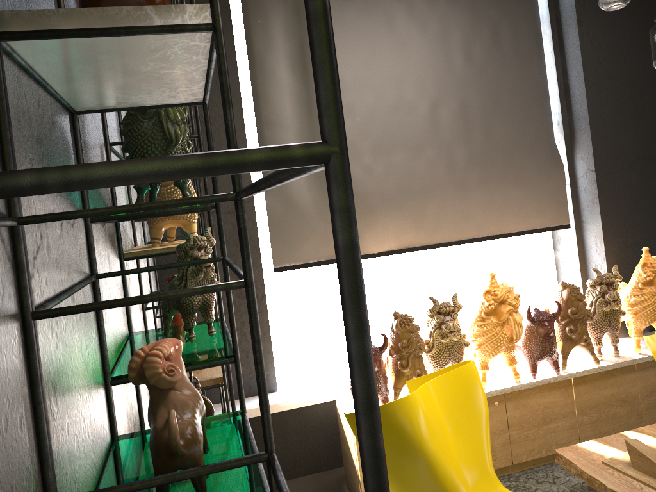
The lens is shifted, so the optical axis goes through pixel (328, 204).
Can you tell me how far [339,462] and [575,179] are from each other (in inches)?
101

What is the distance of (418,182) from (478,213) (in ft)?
1.62

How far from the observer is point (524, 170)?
158 inches

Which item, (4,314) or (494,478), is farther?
(494,478)

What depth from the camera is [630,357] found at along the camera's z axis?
11.4 ft

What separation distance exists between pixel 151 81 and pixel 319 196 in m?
2.69

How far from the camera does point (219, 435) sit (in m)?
1.08

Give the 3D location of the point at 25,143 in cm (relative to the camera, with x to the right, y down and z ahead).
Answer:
(-41, -8, 77)

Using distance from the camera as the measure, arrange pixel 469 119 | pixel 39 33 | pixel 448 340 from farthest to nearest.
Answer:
pixel 469 119, pixel 448 340, pixel 39 33

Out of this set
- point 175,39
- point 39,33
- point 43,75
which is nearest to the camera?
point 39,33

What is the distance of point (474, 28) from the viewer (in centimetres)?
395

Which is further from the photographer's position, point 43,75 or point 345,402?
point 345,402

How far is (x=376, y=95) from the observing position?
3756 mm

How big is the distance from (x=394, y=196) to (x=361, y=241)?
1.21 ft

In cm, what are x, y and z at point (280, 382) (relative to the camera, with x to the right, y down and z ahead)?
(-31, 117, 372)

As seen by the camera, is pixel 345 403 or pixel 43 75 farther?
pixel 345 403

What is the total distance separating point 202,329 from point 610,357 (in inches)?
116

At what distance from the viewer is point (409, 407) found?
2256 mm

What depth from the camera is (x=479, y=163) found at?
3.93 metres

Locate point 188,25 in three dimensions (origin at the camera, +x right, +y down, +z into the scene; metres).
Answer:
(-0.18, -0.23, 0.73)

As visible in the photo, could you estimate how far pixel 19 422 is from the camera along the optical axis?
0.61 meters

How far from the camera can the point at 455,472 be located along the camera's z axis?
90.9 inches

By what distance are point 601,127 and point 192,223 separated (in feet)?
10.5
